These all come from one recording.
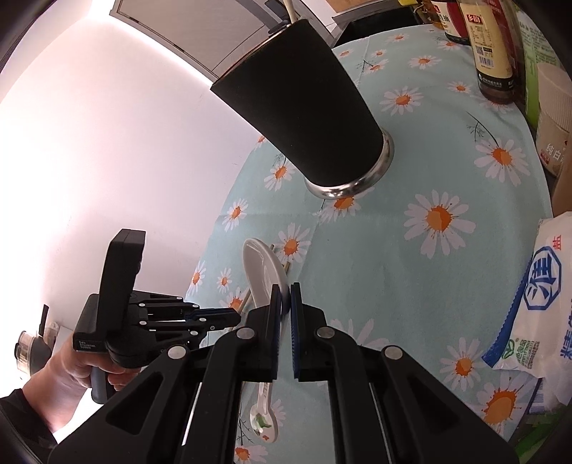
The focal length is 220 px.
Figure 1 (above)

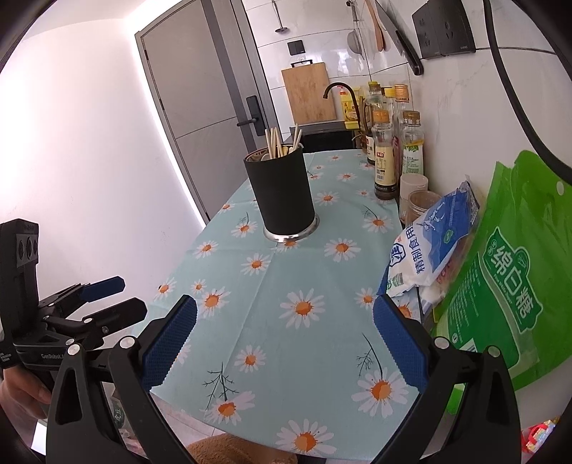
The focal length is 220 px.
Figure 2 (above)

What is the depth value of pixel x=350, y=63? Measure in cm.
~89 centimetres
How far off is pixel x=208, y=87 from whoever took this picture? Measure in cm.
~118 centimetres
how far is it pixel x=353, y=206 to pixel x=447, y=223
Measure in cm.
~28 centimetres
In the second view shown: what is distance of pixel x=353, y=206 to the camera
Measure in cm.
~47 centimetres
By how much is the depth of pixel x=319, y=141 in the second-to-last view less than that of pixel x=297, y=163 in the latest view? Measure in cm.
19 centimetres
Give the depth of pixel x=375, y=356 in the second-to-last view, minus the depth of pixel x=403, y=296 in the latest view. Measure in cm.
-20 centimetres
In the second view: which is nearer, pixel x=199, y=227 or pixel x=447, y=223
Pixel x=447, y=223
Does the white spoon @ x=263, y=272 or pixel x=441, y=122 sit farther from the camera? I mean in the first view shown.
Pixel x=441, y=122
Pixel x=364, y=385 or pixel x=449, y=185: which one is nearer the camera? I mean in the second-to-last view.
Pixel x=364, y=385
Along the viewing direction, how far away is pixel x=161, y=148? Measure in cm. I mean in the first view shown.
~120 centimetres
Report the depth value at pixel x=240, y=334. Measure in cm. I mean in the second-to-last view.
~8 centimetres
